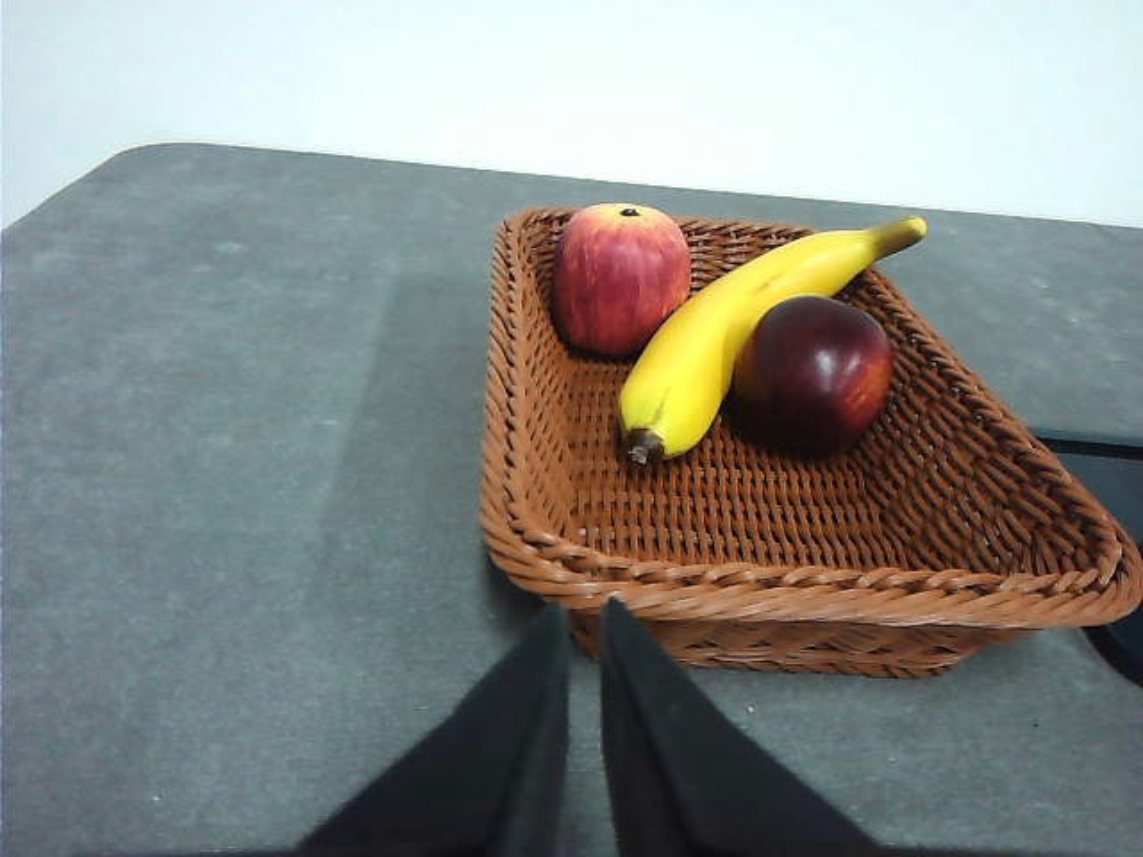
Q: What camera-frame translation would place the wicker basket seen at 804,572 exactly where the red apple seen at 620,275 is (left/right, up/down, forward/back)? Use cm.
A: left 4.2, up 11.0, forward 16.3
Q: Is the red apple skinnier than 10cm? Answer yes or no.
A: Yes
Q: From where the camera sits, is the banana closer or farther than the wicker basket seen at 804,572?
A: farther
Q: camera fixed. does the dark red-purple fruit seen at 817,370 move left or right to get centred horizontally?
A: left
